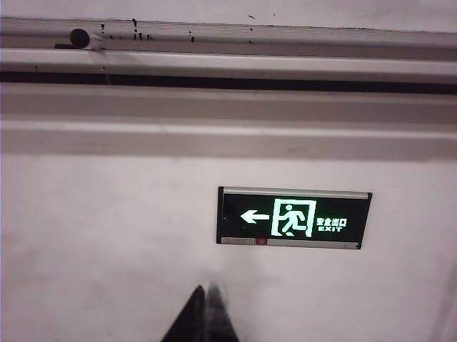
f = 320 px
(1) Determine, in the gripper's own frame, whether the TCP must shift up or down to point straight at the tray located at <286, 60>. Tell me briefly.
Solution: Go up.
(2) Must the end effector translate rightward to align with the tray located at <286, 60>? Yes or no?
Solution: yes
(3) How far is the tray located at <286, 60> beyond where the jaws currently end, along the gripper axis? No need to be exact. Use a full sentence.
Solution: In the gripper's forward direction, the gap from the tips to the tray located at <286, 60> measures 0.27 m.
